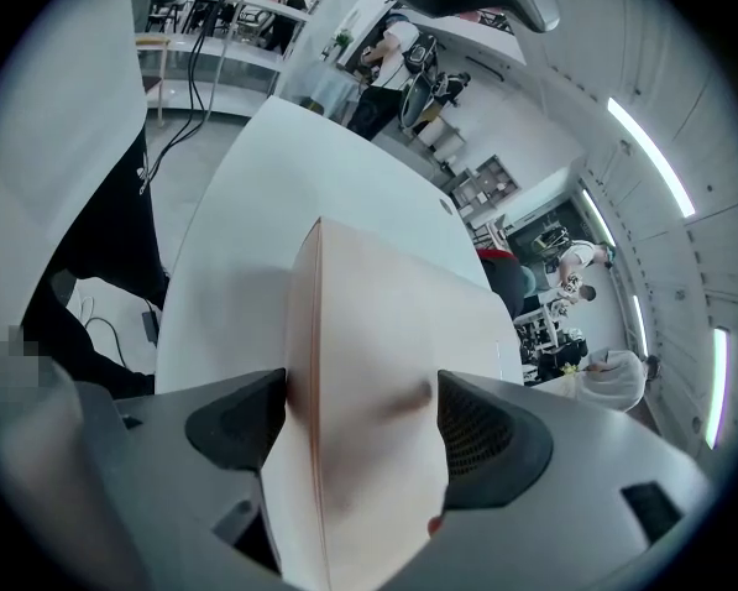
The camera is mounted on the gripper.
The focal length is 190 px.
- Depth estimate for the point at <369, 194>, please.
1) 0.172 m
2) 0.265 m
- 2) 0.265 m
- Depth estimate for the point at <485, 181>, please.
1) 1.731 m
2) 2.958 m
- 2) 2.958 m
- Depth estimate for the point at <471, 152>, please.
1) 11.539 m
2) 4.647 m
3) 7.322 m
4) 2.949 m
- 4) 2.949 m
